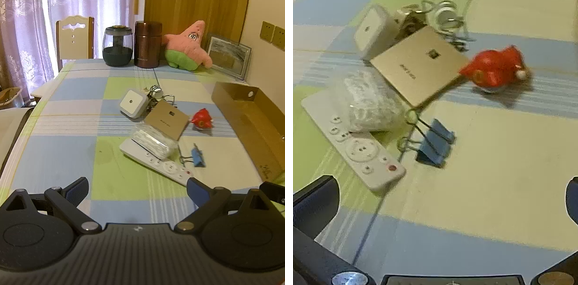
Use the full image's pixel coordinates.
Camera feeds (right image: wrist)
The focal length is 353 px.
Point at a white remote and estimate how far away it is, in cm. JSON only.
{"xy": [355, 141], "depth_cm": 32.4}
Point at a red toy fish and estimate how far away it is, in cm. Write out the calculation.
Pixel: (494, 68)
Opposite edges: (465, 77), (523, 61)
Span in the image = sqrt((523 - 465)^2 + (77 - 61)^2) = 60 px
Actual span ≈ 6.6 cm
Depth = focal length * actual span / span in the image = 353 * 6.6 / 60 = 38.8 cm
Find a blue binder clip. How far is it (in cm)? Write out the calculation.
Pixel: (435, 141)
Opposite edges: (419, 161), (434, 119)
Span in the image = sqrt((434 - 419)^2 + (161 - 119)^2) = 45 px
Actual span ≈ 4.3 cm
Depth = focal length * actual span / span in the image = 353 * 4.3 / 45 = 33.7 cm
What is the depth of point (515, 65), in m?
0.369
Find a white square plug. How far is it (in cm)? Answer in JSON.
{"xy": [371, 31], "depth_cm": 43.2}
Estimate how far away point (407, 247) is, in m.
0.251
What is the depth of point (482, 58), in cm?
36.4
